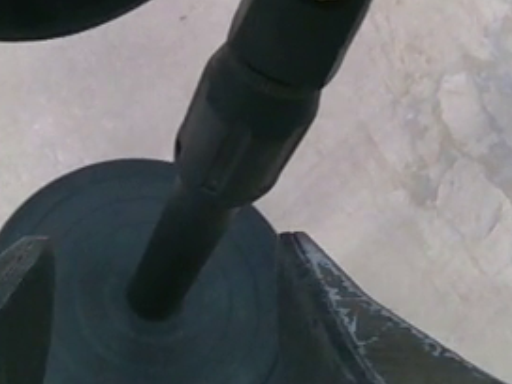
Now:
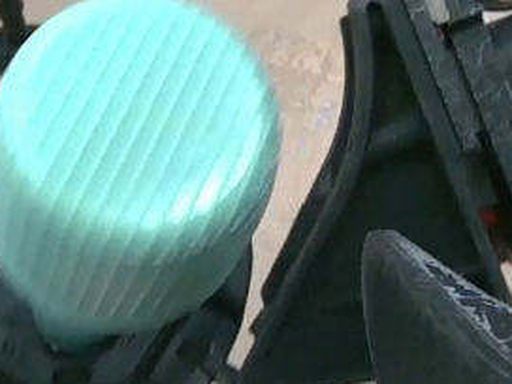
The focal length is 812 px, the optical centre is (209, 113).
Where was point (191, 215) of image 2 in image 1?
moved
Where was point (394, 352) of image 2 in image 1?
on the gripper
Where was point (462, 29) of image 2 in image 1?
moved
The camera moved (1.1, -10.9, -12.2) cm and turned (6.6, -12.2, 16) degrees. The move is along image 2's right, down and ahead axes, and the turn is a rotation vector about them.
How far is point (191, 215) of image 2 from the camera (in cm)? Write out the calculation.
Same point in image 1: it moved, so can't triangulate
Depth by eye ≈ 9.2 cm
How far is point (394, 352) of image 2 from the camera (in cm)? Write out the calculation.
Same point in image 1: it moves with the camera, so can't triangulate
Depth by eye ≈ 12.6 cm
